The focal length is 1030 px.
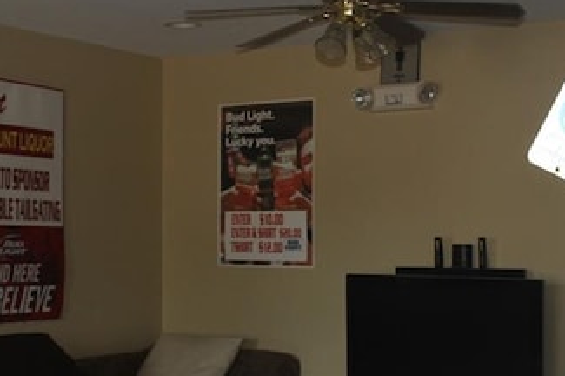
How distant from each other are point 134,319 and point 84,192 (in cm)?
82

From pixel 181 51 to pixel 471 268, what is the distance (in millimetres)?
2045

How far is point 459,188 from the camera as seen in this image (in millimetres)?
5167

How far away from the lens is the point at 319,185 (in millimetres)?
5561

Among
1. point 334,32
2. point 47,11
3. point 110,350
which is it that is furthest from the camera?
point 110,350

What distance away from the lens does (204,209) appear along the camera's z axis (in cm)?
592

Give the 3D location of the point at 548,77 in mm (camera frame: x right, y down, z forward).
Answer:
(1261, -521, 4997)

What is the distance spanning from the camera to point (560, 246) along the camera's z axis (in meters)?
4.93

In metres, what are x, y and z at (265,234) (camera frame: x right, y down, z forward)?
(-0.10, 0.26, 5.71)

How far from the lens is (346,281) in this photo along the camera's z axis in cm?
503

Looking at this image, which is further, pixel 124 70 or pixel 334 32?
pixel 124 70

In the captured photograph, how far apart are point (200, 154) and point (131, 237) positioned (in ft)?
2.06

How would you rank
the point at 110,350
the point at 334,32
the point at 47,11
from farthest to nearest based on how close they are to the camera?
the point at 110,350, the point at 47,11, the point at 334,32

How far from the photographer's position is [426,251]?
5.22 m

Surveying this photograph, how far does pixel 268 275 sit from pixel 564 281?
63.4 inches

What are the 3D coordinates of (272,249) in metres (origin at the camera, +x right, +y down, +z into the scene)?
(-0.06, 0.34, 5.68)

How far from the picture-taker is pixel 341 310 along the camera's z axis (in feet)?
17.9

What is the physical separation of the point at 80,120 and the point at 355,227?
61.3 inches

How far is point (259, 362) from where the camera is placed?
17.8ft

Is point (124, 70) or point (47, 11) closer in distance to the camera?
point (47, 11)

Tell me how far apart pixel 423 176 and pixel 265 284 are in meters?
1.10

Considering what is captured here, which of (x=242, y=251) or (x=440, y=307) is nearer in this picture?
(x=440, y=307)

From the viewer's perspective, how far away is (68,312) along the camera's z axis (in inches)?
210
